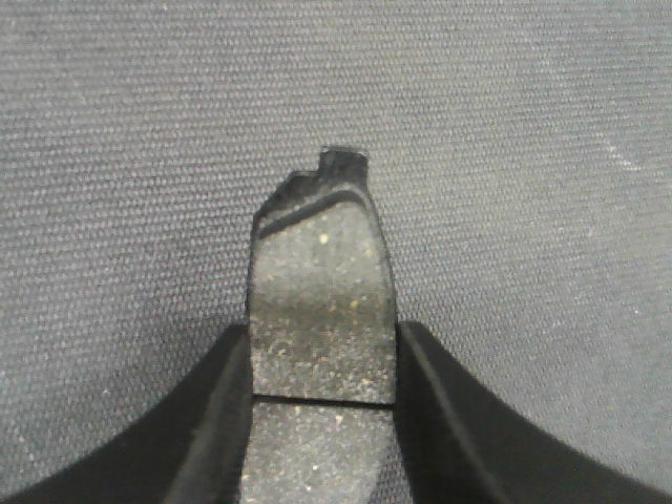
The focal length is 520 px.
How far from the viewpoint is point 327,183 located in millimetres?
108

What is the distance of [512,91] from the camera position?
17.6 centimetres

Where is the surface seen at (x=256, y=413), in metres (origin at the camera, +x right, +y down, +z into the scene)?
(-0.014, 0.040, 0.113)

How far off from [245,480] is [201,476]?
4.7 cm

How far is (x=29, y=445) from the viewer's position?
0.14 m

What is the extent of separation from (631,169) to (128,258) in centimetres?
17.3

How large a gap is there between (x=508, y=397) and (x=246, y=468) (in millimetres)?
101

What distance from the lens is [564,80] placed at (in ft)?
0.59

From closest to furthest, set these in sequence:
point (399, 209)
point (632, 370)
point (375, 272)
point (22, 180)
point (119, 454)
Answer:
point (119, 454), point (375, 272), point (22, 180), point (399, 209), point (632, 370)

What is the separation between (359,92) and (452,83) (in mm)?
32

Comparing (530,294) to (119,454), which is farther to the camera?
(530,294)

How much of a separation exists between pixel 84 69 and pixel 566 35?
0.514 ft

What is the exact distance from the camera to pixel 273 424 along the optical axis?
0.12 m

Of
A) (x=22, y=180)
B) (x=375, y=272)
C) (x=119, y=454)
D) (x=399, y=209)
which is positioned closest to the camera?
(x=119, y=454)

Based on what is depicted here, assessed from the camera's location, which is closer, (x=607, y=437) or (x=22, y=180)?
(x=22, y=180)

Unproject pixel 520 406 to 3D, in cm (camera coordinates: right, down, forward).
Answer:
(6.7, 5.9, 17.6)

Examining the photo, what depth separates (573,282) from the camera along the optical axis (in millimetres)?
181

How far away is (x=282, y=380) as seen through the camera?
11.5cm

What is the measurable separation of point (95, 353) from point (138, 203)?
4.3 cm

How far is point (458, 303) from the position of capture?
6.73 inches

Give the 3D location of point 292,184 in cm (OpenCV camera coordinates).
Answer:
(-0.6, -1.0, 10.9)

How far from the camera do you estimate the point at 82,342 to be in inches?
5.67
